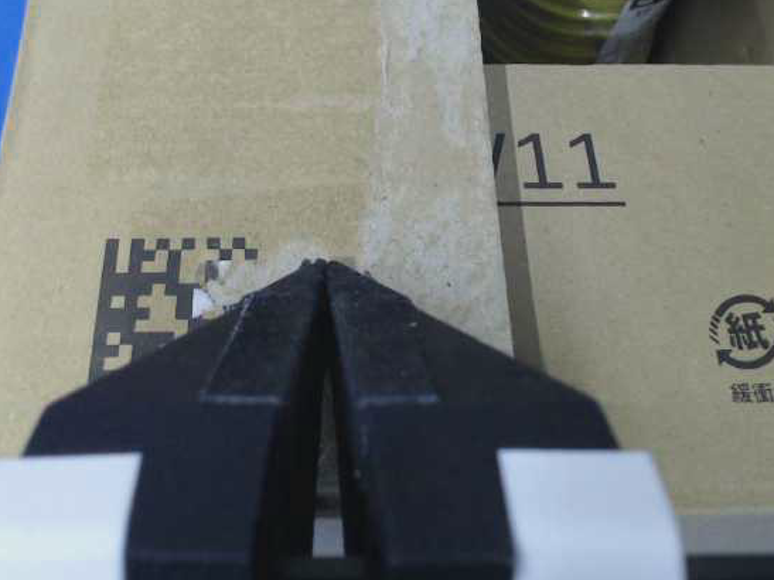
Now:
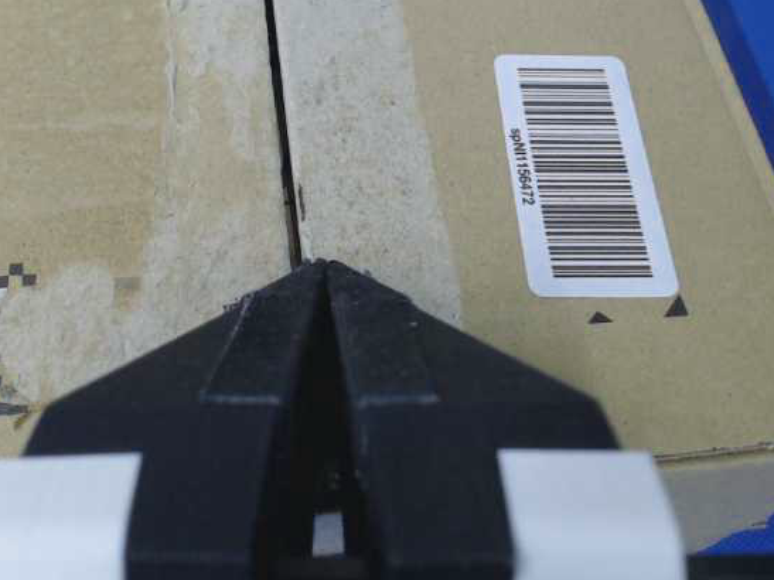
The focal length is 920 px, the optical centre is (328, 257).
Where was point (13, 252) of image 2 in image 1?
[236, 226]
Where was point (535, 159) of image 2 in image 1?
moved
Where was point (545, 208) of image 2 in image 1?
moved
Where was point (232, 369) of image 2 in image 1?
on the gripper
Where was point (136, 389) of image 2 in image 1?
on the gripper
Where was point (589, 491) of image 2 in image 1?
on the gripper
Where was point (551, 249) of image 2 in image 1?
moved
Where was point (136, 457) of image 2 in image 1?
on the gripper
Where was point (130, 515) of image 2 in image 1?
on the gripper
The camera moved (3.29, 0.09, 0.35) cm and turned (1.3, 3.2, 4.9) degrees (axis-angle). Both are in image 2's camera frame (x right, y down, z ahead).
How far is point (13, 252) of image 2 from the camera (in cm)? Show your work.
Match in image 1: (236, 226)
Lens distortion: small
Corrected for the turn = (236, 226) rotated by (-1.3, -3.2, -4.9) degrees = (182, 257)
Parallax in x = 182 - 13 = 169 px
Pixels from centre = 182 - 328 = -146 px
Depth = (focal length * move right - pixels from centre * move ahead) / parallax = (920 * 3.29 - (-146) * 0.35) / 169 = (3026.8 - (-51.1)) / 169 = 3077.9 / 169 = 18.2 cm
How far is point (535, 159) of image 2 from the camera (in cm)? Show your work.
Match in image 1: it moved, so can't triangulate
Depth ~ 19.6 cm
